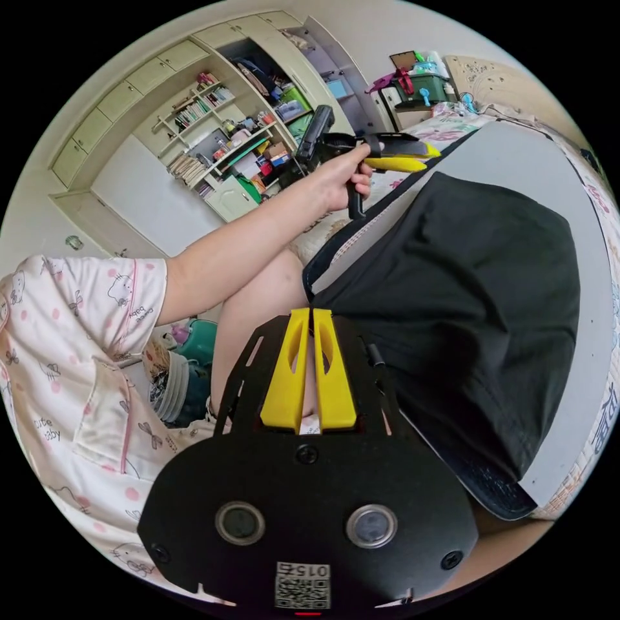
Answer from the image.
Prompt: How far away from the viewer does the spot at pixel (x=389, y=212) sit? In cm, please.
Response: The camera is 33.5 centimetres from the spot at pixel (x=389, y=212).

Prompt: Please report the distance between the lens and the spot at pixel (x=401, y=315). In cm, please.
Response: Depth: 22.2 centimetres.

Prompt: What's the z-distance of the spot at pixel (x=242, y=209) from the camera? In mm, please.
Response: Approximately 2066 millimetres.

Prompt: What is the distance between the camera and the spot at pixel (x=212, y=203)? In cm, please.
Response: 182.6 centimetres.

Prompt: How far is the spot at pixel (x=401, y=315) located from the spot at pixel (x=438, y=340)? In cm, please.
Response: That's roughly 5.8 centimetres.

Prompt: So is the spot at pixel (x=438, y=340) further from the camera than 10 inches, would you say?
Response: Nope.

